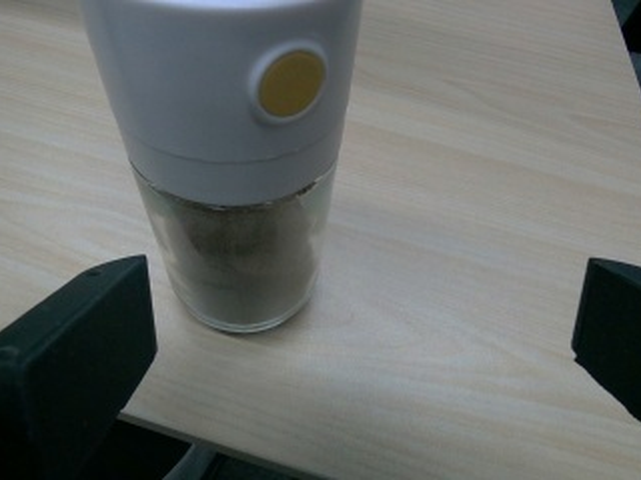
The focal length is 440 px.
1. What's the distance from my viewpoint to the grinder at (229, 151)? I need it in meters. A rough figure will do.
0.08 m
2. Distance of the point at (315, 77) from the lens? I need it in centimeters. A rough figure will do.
8 cm
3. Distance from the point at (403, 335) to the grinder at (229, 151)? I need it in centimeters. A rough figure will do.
11 cm
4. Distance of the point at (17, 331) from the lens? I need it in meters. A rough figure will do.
0.06 m
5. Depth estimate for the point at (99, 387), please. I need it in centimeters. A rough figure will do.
7 cm
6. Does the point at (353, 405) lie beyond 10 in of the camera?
Nope
